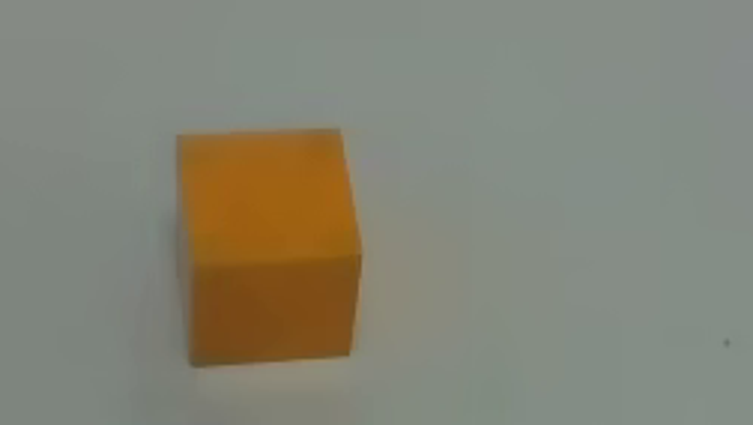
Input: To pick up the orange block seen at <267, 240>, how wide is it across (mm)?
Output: I'd put it at 40 millimeters.
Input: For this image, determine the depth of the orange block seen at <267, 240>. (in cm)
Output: About 41.0 centimeters.
